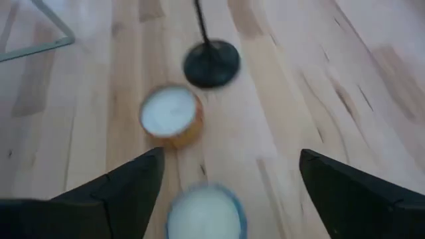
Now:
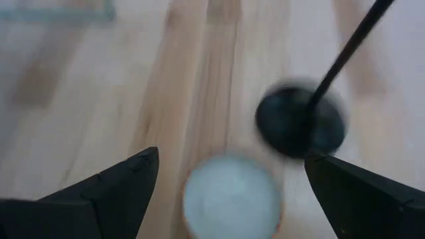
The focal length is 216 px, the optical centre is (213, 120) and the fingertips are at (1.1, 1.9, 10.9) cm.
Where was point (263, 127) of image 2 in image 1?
[188, 75]
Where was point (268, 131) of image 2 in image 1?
[192, 77]
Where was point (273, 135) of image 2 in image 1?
[196, 77]
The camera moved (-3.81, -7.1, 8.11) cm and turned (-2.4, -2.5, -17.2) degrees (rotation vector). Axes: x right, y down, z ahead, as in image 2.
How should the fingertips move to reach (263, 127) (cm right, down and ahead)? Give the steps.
Same point in image 1: (188, 75)
Lens distortion: small
Corrected for the turn = (188, 75) rotated by (2.4, 2.5, 17.2) degrees = (213, 62)
Shift in y = 62 − 127 = -65 px
Pixels from centre = 62 − 120 = -58 px
Depth = (focal length × move down − pixels from centre × move ahead) / shift = (216 × (-7.1) − (-58) × 8.11) / (-65) = (-1533.6 − (-470.38)) / (-65) = -1063.22 / (-65) = 16.4 cm
Right of the camera = (x − centre x) × depth / focal length = (263 − 213) × 16.4 / 216 = 3.8 cm
Down from the camera = (y − centre y) × depth / focal length = (127 − 120) × 16.4 / 216 = 0.5 cm
From the fingertips = (right, down, depth) − fingertips = (3.8, 0.5, 16.4) − (1.1, 1.9, 10.9) = (2.7, -1.4, 5.5) cm
Would closing now pinch that exact spot? no
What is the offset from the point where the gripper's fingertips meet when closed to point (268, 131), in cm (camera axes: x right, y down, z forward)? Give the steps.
Same point in image 1: (192, 77)
Lens distortion: small
Corrected for the turn = (192, 77) rotated by (2.4, 2.5, 17.2) degrees = (216, 65)
Shift in y = 65 − 131 = -66 px
Pixels from centre = 65 − 120 = -55 px
Depth = (focal length × move down − pixels from centre × move ahead) / shift = (216 × (-7.1) − (-55) × 8.11) / (-66) = (-1533.6 − (-446.05)) / (-66) = -1087.55 / (-66) = 16.5 cm
Right of the camera = (x − centre x) × depth / focal length = (268 − 213) × 16.5 / 216 = 4.2 cm
Down from the camera = (y − centre y) × depth / focal length = (131 − 120) × 16.5 / 216 = 0.8 cm
From the fingertips = (right, down, depth) − fingertips = (4.2, 0.8, 16.5) − (1.1, 1.9, 10.9) = (3.1, -1.1, 5.6) cm
Would closing now pinch that exact spot? no
